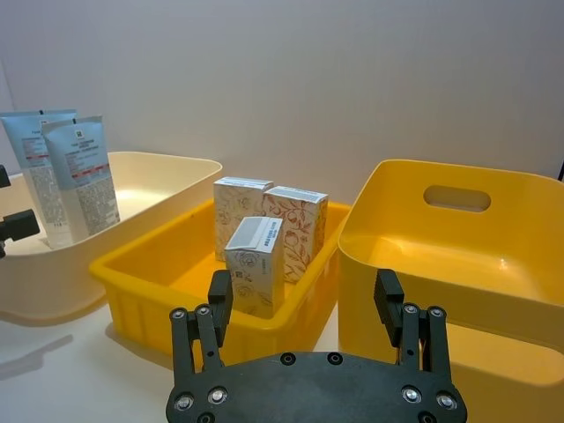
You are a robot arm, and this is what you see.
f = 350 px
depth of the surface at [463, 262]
About 45.3 cm.
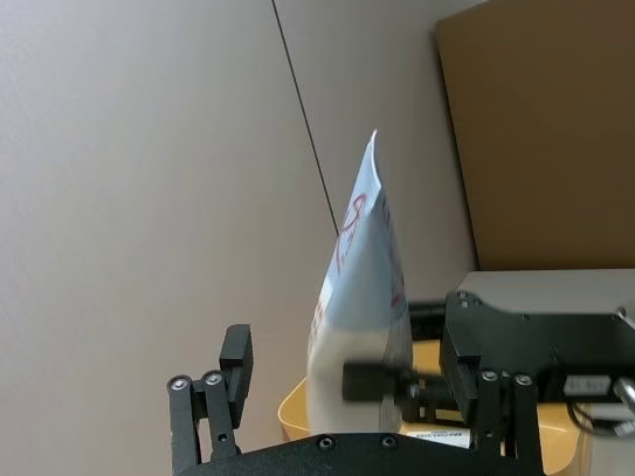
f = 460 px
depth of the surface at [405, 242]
About 76.2 cm.
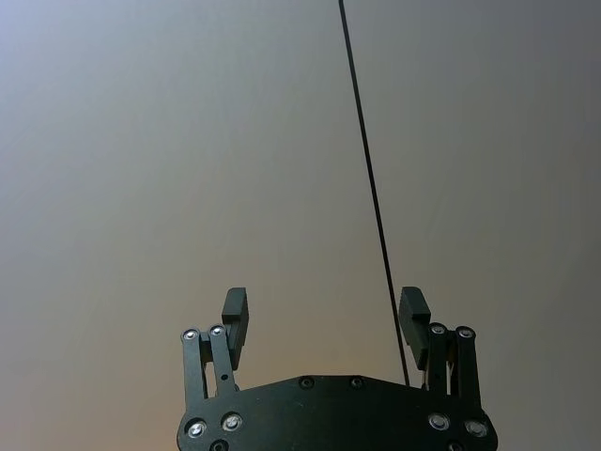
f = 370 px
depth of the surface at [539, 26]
About 32.2 cm.
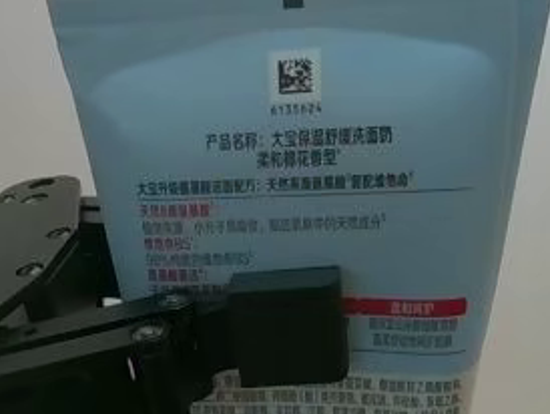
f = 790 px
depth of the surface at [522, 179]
About 38.6 cm.
